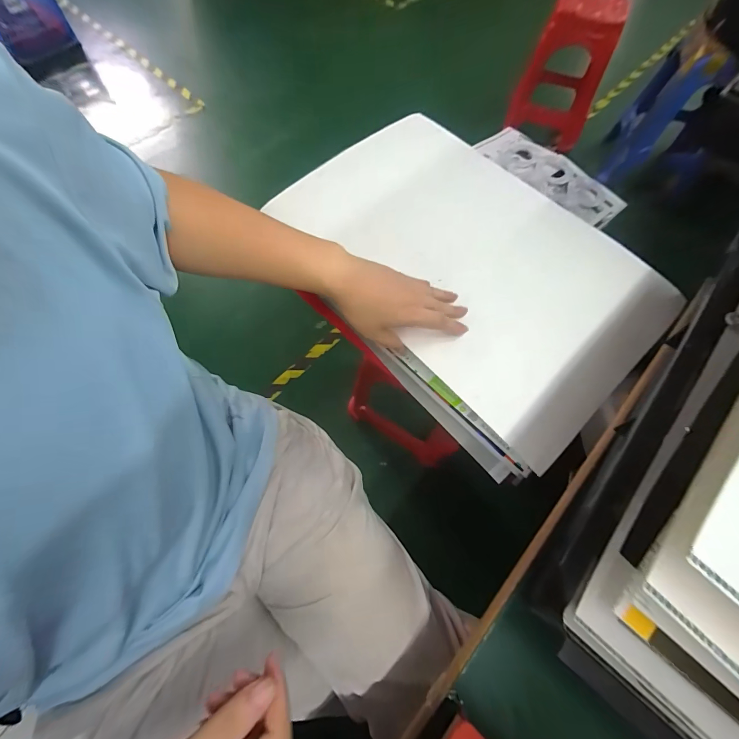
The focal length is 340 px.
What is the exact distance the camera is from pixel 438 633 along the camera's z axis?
0.38m

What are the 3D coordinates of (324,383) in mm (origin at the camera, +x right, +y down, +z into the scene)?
(-159, 50, 1207)

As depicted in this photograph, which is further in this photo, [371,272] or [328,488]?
[328,488]

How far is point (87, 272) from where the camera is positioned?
0.625 feet

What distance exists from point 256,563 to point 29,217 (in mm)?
386

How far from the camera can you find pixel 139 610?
331 mm

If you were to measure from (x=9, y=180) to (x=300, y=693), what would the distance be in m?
0.54

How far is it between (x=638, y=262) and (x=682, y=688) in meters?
0.51

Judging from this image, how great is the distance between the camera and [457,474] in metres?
0.99

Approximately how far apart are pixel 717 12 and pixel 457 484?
185.3cm

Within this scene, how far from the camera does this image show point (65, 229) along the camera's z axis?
0.567ft

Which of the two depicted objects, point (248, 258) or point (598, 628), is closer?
point (598, 628)

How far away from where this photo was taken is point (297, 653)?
0.40 metres

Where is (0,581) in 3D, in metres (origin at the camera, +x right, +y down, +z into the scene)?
(-0.222, 0.127, 0.206)

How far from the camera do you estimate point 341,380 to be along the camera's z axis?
47.69 inches

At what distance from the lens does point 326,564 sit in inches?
15.85

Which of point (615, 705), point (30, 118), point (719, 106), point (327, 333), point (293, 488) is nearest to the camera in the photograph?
point (30, 118)

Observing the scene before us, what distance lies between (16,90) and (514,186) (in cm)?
60.7

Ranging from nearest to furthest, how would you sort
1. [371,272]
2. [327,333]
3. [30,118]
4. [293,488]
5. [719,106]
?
[30,118] < [371,272] < [293,488] < [327,333] < [719,106]

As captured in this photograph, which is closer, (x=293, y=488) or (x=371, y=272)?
(x=371, y=272)

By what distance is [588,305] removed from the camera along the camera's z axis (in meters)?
0.50

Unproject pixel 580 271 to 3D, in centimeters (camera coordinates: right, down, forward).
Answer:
(31.7, -14.7, 51.5)

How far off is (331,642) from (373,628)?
5.5 centimetres
